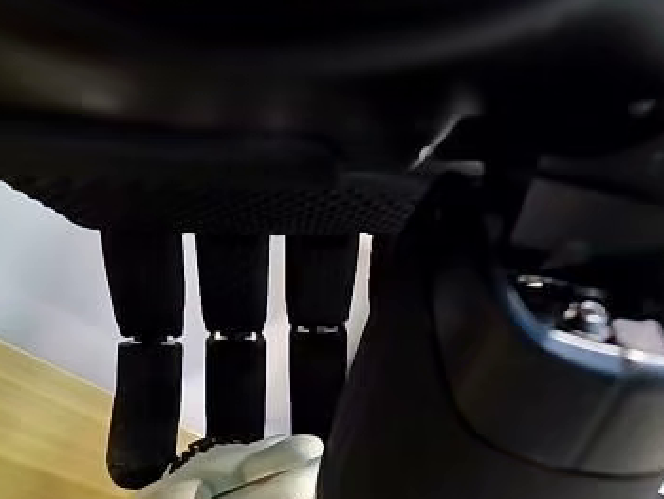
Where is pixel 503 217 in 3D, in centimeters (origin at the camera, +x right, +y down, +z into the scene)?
(1.6, -0.3, 5.6)

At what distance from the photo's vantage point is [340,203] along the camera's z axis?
0.250 feet

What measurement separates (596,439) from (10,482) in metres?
0.253

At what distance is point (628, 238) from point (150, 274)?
109 millimetres

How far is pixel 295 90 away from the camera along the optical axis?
5.4 centimetres

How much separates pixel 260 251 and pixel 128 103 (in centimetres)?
9.6

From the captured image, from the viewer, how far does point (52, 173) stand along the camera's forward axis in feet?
0.226

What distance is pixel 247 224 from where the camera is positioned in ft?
0.281

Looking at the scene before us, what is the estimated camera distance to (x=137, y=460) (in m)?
0.133

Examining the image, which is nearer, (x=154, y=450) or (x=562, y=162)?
(x=562, y=162)

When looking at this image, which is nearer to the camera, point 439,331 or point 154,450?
point 439,331

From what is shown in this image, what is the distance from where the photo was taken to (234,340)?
163 millimetres

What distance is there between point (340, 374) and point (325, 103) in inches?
4.46

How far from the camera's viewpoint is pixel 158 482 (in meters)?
0.121

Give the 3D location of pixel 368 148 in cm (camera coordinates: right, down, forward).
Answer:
(0.3, -0.9, 5.8)

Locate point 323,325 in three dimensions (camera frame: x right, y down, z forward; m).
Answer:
(-0.003, 0.021, 0.157)

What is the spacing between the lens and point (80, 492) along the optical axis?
246 millimetres

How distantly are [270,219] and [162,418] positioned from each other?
0.084 meters

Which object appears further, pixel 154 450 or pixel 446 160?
pixel 154 450

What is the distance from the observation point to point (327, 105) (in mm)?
55
